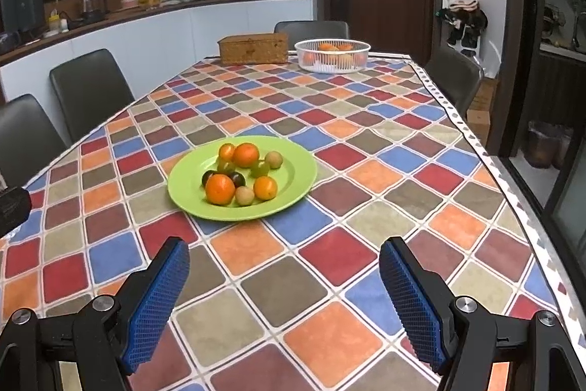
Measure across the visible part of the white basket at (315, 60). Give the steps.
True size ≈ 22.7 cm
Opposite edges: (297, 55), (367, 55)
Size in pixels = 367 - 297 = 70 px
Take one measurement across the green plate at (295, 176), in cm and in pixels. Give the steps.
True size ≈ 21.6 cm
Opposite edges: (168, 183), (316, 173)
Size in pixels = √((316 - 168)² + (183 - 173)²) = 148 px
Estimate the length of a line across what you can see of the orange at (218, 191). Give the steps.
True size ≈ 4.0 cm
Opposite edges: (213, 203), (226, 175)
Size in pixels = √((226 - 213)² + (203 - 175)²) = 31 px
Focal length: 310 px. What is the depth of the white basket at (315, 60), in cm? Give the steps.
Distance from the camera = focal length × true size / size in pixels = 310 × 22.7 / 70 = 100.5 cm
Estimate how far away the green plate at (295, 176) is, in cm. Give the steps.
Distance from the camera = focal length × true size / size in pixels = 310 × 21.6 / 148 = 45.2 cm
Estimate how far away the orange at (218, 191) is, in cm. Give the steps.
Distance from the camera = focal length × true size / size in pixels = 310 × 4.0 / 31 = 40.0 cm
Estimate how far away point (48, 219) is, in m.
0.387
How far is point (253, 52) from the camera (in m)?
1.102
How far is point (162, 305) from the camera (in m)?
0.091
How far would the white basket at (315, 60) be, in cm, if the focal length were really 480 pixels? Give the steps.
Distance from the camera = focal length × true size / size in pixels = 480 × 22.7 / 70 = 155.7 cm
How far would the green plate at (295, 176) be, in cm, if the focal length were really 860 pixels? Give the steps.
Distance from the camera = focal length × true size / size in pixels = 860 × 21.6 / 148 = 125.5 cm
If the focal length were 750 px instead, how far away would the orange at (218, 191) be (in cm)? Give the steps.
Distance from the camera = focal length × true size / size in pixels = 750 × 4.0 / 31 = 96.8 cm
